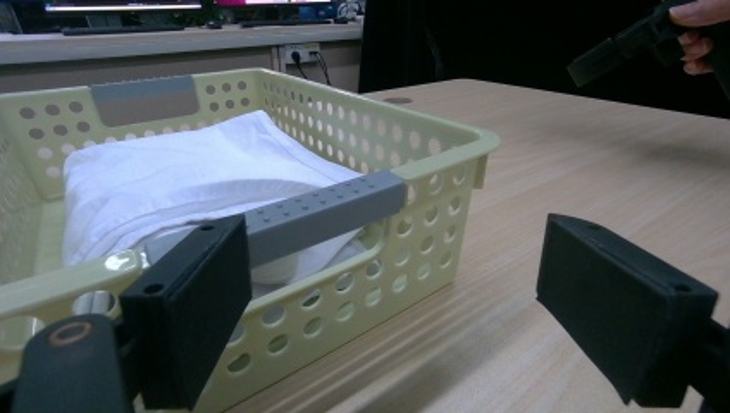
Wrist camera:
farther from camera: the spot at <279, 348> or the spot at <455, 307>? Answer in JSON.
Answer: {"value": "spot at <455, 307>"}
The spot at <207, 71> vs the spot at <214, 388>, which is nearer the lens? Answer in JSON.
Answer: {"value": "spot at <214, 388>"}
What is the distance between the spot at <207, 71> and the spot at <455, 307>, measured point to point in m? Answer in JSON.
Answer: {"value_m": 1.628}
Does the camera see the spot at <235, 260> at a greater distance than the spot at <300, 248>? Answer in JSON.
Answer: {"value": false}
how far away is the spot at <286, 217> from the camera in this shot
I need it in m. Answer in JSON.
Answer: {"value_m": 0.104}
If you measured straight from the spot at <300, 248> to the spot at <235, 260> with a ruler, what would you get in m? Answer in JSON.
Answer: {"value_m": 0.032}
